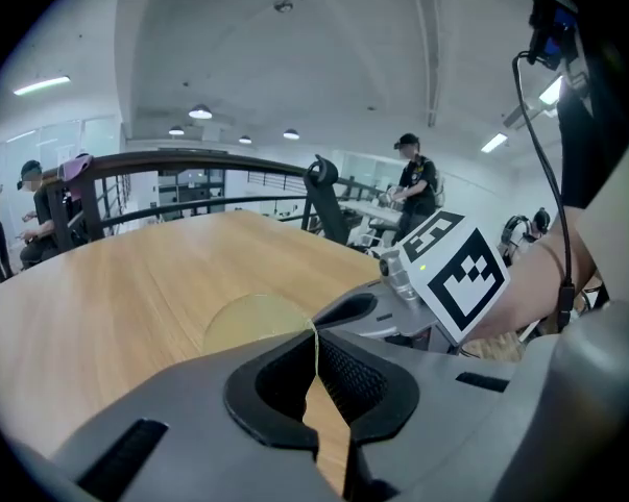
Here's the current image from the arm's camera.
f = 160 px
### What's the camera's distance to the point at (351, 249)?
0.532 m.

### Along the viewing direction, how far away is the point at (204, 258)?
0.318 m.

### Please tell me the depth of the chair at (323, 197) as seen from the camera.
0.836 m.

### I wonder if the point at (323, 261) is further away from the camera than the point at (365, 114). (Y/N)
N.

### Say the depth of the point at (177, 328).
0.162 m.

### Is the gap between the camera and the point at (308, 244) smaller than 1 m? (Y/N)
Y.

